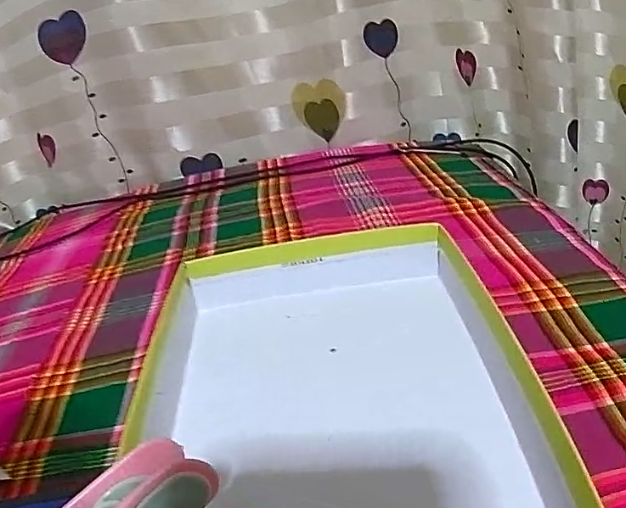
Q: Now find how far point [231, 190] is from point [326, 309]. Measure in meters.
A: 0.266 m
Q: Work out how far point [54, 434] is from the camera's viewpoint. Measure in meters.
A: 0.232 m
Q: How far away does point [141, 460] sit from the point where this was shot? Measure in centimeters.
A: 11.5 cm
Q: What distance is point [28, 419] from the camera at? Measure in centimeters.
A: 24.8 cm
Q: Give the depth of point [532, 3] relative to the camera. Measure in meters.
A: 0.517 m
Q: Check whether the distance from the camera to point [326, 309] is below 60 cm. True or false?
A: true
